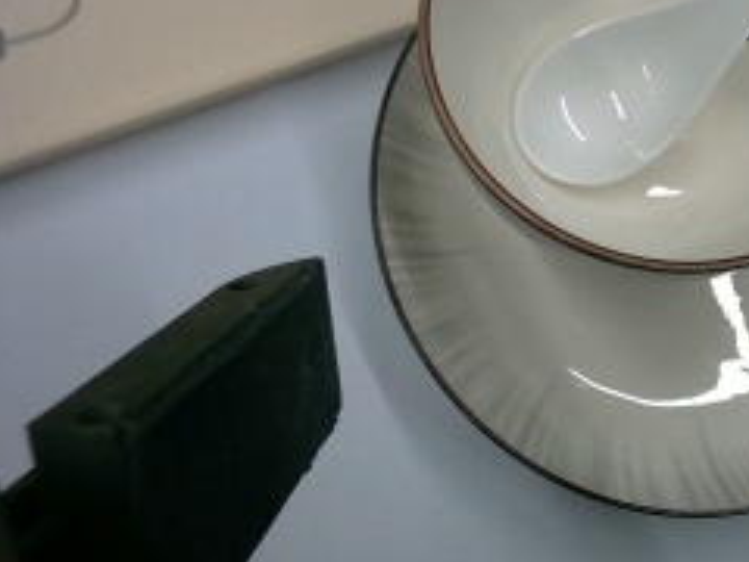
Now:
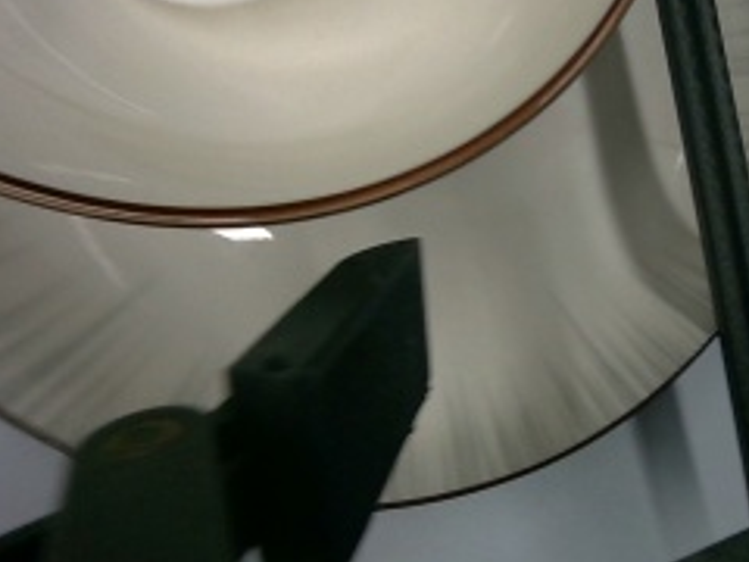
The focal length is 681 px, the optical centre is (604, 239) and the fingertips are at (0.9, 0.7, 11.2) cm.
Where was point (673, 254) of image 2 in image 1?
out of view
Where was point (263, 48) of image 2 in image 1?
[628, 208]
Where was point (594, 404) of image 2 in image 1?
out of view
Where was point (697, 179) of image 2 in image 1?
out of view
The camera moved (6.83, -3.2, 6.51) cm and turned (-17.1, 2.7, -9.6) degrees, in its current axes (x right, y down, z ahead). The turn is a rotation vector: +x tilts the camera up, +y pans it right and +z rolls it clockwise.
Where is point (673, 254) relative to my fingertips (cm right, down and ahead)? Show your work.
Same point in image 1: out of view, so can't triangulate
Estimated depth ≈ 15.7 cm
Right of the camera = (x − centre x) × depth / focal length = (673 − 604) × 15.7 / 681 = 1.6 cm
Down from the camera = (y − centre y) × depth / focal length = (254 − 239) × 15.7 / 681 = 0.3 cm
Offset = (right, down, depth) − fingertips = (1.6, 0.3, 15.7) − (0.9, 0.7, 11.2) = (0.7, -0.4, 4.5) cm
Between the fingers? no
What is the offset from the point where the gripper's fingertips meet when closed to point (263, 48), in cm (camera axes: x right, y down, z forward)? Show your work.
Same point in image 1: (628, 208)
Lens distortion: small
Corrected for the turn = (628, 208) rotated by (17.1, -2.7, 9.6) degrees = (619, -2)
Parallax in x = 619 − 263 = 356 px
Pixels from centre = 619 − 604 = 15 px
Depth = (focal length × move right − pixels from centre × move ahead) / parallax = (681 × 6.83 − 15 × 6.51) / 356 = (4651.23 − 97.65) / 356 = 4553.58 / 356 = 12.8 cm
Right of the camera = (x − centre x) × depth / focal length = (263 − 604) × 12.8 / 681 = -6.4 cm
Down from the camera = (y − centre y) × depth / focal length = (48 − 239) × 12.8 / 681 = -3.6 cm
Offset = (right, down, depth) − fingertips = (-6.4, -3.6, 12.8) − (0.9, 0.7, 11.2) = (-7.3, -4.3, 1.6) cm
Between the fingers? no
